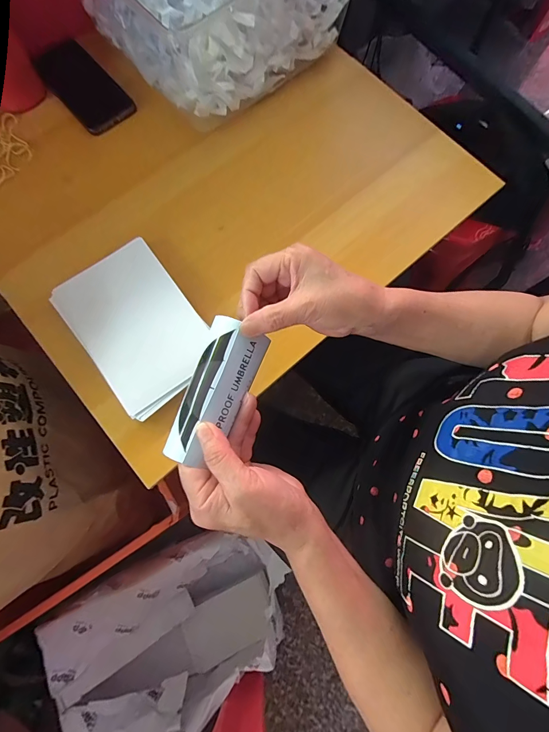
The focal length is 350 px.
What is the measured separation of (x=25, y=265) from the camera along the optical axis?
1.415ft

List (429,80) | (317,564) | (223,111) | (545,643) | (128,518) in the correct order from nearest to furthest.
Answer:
1. (545,643)
2. (317,564)
3. (223,111)
4. (128,518)
5. (429,80)

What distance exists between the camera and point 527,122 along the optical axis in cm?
58.1

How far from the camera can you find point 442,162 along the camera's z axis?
1.556ft

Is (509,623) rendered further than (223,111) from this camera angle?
No

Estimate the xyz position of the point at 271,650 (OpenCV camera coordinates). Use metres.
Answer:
(-0.006, 0.516, 0.626)

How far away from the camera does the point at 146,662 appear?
0.682 meters

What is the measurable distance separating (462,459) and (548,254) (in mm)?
1232

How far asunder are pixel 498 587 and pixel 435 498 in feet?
0.231

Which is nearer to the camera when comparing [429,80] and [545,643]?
[545,643]

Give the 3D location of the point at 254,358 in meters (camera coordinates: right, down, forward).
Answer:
(-0.016, -0.006, 0.286)

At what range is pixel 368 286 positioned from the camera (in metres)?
0.288

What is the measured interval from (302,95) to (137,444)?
51.3 centimetres

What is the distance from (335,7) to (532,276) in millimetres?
1081

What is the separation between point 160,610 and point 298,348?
673 mm

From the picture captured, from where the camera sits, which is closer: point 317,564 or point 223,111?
point 317,564

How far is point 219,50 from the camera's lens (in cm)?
43.0

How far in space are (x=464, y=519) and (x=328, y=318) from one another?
0.554 ft

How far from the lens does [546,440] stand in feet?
0.677

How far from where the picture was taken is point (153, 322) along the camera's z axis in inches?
15.47

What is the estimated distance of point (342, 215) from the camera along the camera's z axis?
1.526 ft

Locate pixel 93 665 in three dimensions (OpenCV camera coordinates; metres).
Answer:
(-0.339, 0.562, 0.648)

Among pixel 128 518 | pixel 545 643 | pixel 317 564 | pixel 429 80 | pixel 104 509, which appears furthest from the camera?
pixel 429 80
